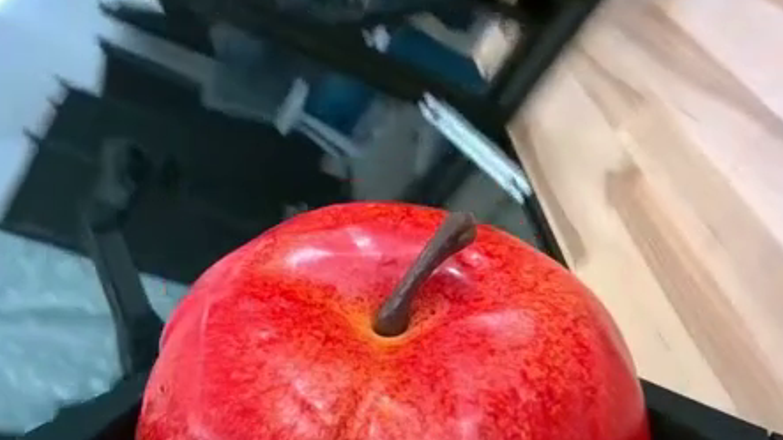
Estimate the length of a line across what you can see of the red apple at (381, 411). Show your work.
True span ≈ 6.9 cm
Edges: (142, 411), (644, 411)
Span in pixels = 644 - 142 = 502 px
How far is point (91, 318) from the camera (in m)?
2.301
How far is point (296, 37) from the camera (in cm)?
59.0
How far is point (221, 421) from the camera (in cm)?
7.2
